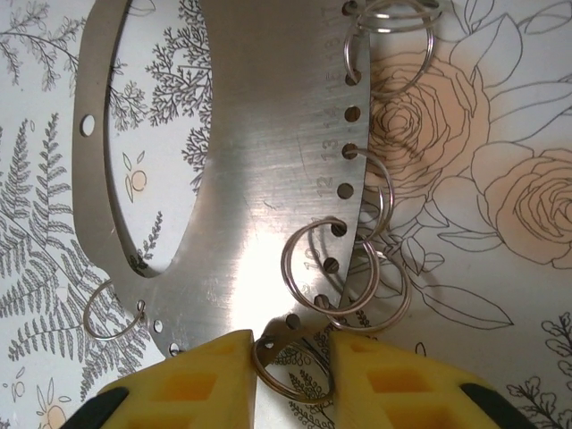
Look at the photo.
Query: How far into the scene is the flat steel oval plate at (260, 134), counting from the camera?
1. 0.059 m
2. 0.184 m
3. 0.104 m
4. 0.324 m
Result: 3
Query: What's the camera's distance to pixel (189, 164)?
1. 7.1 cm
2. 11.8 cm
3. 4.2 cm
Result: 2
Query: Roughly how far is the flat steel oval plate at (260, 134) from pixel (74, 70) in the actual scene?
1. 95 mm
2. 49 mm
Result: 1
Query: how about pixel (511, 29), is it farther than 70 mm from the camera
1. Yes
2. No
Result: 1
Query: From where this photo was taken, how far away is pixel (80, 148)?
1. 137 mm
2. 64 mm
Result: 1
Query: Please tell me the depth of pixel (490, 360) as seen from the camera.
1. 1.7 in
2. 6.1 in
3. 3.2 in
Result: 3
